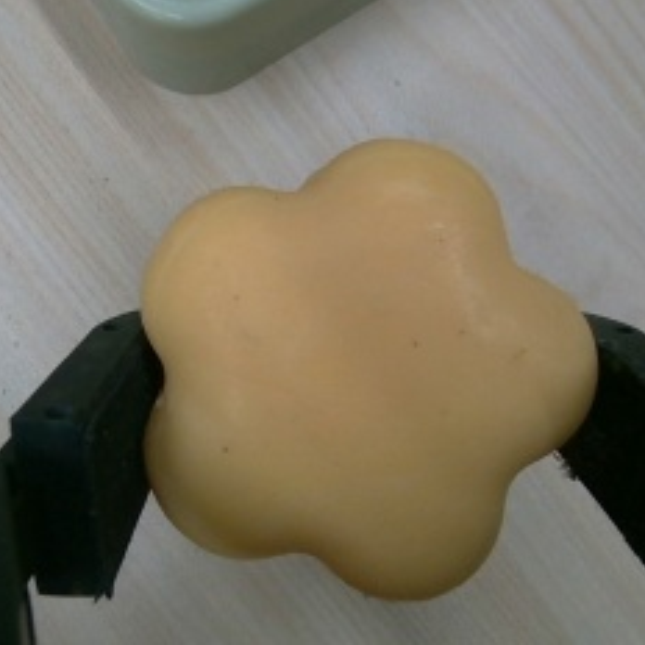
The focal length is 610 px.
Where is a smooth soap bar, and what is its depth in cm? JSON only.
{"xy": [376, 357], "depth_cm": 7.4}
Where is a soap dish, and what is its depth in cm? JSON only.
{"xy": [204, 29], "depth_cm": 13.2}
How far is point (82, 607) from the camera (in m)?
0.152
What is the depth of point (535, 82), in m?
0.168
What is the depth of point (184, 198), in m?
0.158
